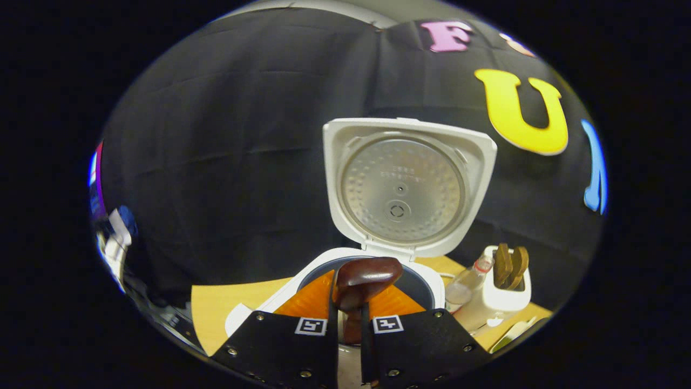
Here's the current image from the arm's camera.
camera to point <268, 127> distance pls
0.608 m
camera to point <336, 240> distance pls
0.820 m
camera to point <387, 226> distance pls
0.255 m
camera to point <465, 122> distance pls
0.400 m
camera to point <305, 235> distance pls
0.894 m
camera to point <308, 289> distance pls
0.106 m
